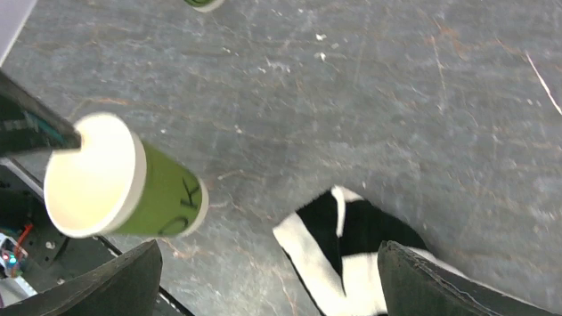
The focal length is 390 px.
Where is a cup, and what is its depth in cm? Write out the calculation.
Location: (100, 198)
Endpoints: (57, 150), (170, 235)
Size in pixels = √((170 − 57)² + (235 − 150)²) = 141 px
Real size ≈ 10.7 cm
Depth = focal length × real size / size in pixels = 390 × 10.7 / 141 = 29.6 cm
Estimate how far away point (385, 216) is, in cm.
36.1
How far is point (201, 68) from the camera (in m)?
0.497
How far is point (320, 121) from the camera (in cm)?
42.9
